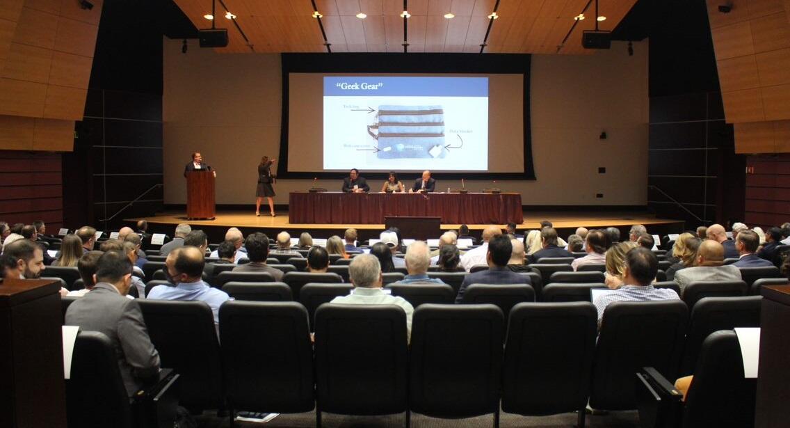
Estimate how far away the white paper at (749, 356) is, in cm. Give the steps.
Edge pixels: (747, 327), (747, 378)
Real size: about 16.2 cm
Size in the image = 378 - 327 = 51 px
Focal length: about 620 px
Depth = focal length * real size / size in the image = 620 * 16.2 / 51 = 196.9 cm
